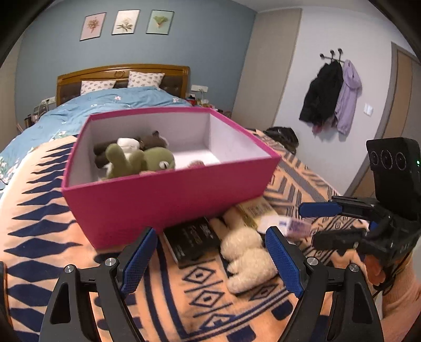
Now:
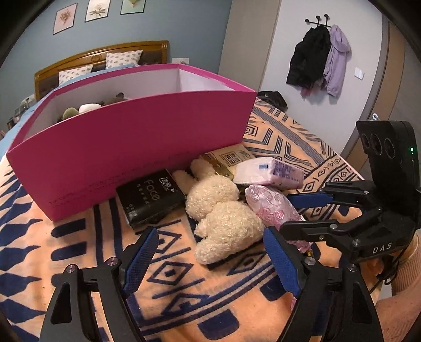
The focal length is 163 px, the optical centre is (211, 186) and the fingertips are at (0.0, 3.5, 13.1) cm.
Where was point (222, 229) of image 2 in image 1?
[251, 268]
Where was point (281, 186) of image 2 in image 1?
[294, 238]
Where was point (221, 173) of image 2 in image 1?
[248, 224]
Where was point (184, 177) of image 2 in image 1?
[219, 225]
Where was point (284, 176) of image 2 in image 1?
[296, 230]
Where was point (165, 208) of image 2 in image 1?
[203, 249]
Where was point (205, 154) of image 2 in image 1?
[236, 207]
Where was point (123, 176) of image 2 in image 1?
[168, 220]
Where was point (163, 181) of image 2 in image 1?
[203, 228]
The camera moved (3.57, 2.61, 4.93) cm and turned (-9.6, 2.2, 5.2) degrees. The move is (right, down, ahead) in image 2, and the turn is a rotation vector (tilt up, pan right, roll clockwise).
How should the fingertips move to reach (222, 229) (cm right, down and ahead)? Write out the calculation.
In image 1: (251, 268)
Lens distortion: too large to triangulate
Depth by eye ≈ 12.6 cm
Right of the camera = (x − centre x) × depth ÷ focal length = (222 − 211) × 12.6 ÷ 163 = 0.9 cm
Down from the camera = (y − centre y) × depth ÷ focal length = (229 − 186) × 12.6 ÷ 163 = 3.3 cm
From the fingertips = (right, down, depth) − fingertips = (0.9, 3.3, 12.6) − (0.0, 3.5, 13.1) = (0.9, -0.2, -0.5) cm
If I closed now, would that point be between the fingertips? yes
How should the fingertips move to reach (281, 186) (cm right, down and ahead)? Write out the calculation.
In image 1: (294, 238)
Lens distortion: too large to triangulate
Depth by eye ≈ 15.9 cm
Right of the camera ≈ 7.3 cm
Down from the camera ≈ 0.1 cm
From the fingertips = (right, down, depth) − fingertips = (7.3, 0.1, 15.9) − (0.0, 3.5, 13.1) = (7.3, -3.4, 2.8) cm
If I closed now, would that point be between the fingertips? no
